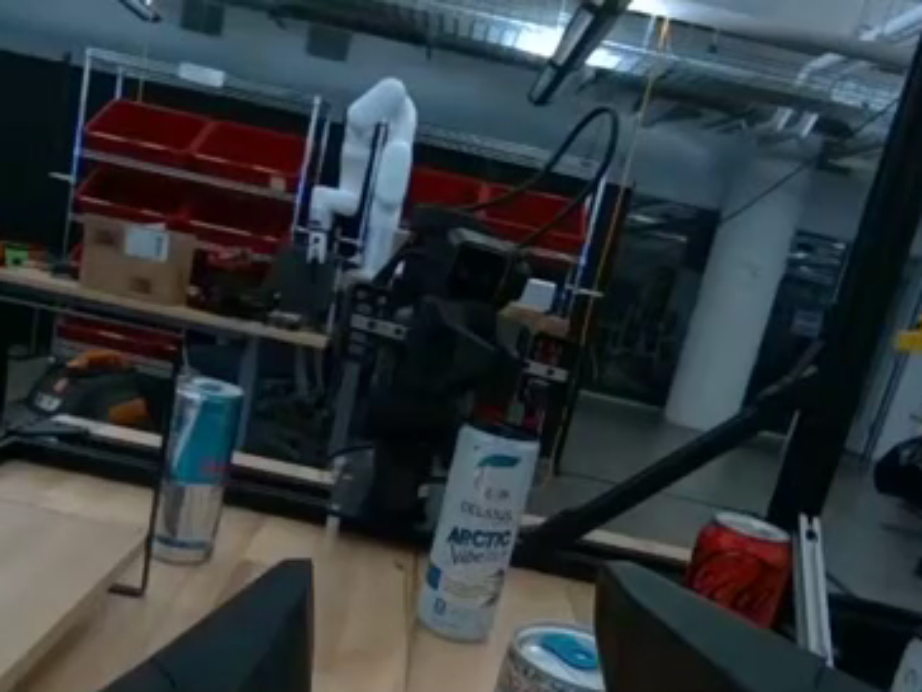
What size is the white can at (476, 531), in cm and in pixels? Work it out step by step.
True span ≈ 16.0 cm
Edges: (451, 638), (502, 426)
Apparent span = √((502 − 451)² + (638 − 426)²) = 218 px
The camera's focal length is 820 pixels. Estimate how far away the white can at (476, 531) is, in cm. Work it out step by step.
Distance from the camera = focal length × true span / apparent span = 820 × 16.0 / 218 = 60.2 cm
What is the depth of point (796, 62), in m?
4.868
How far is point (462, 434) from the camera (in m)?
0.570
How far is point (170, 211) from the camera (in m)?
4.103
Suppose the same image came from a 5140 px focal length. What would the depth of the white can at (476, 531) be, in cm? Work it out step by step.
Distance from the camera = focal length × true span / apparent span = 5140 × 16.0 / 218 = 377.2 cm
